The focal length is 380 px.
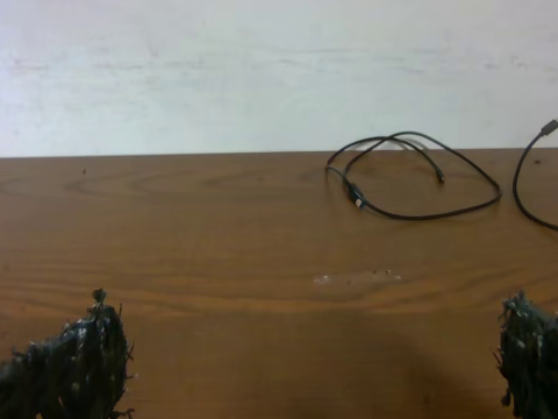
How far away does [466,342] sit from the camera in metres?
0.28

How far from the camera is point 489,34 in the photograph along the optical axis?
505 millimetres

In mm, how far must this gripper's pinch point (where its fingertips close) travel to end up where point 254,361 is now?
210

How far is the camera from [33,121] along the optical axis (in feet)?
2.04

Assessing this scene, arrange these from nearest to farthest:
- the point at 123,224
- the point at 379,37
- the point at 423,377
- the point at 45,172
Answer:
1. the point at 423,377
2. the point at 123,224
3. the point at 379,37
4. the point at 45,172

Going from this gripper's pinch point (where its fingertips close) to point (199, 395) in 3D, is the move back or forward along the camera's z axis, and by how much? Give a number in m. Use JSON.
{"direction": "forward", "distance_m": 0.173}

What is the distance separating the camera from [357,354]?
0.28m

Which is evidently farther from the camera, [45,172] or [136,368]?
[45,172]

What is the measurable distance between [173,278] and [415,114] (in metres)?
0.43

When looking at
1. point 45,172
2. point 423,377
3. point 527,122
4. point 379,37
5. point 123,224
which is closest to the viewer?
point 423,377

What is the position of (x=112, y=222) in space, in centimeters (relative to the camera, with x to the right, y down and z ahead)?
(-19.8, 1.6, 46.6)

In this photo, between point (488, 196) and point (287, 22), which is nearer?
point (488, 196)

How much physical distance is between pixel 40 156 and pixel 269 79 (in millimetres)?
407

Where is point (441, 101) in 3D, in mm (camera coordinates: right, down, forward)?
(249, -164, 557)

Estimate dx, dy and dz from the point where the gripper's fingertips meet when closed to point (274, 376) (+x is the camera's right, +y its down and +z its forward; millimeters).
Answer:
(-9, 87, 180)

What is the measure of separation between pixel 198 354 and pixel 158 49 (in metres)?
0.44

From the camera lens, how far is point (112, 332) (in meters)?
0.10

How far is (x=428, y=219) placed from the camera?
42.9 centimetres

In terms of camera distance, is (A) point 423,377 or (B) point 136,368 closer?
(A) point 423,377

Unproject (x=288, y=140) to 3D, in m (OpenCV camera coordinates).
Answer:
(0.018, -0.111, 0.608)

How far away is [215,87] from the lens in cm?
57.3

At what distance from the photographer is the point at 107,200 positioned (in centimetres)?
51.5

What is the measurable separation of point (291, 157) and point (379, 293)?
317 mm

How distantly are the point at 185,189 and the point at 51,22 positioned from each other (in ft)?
0.98

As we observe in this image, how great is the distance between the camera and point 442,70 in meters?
0.53

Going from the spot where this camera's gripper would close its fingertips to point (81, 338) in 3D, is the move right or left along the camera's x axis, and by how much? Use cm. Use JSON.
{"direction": "left", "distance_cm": 4.9}

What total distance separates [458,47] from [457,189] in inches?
8.21
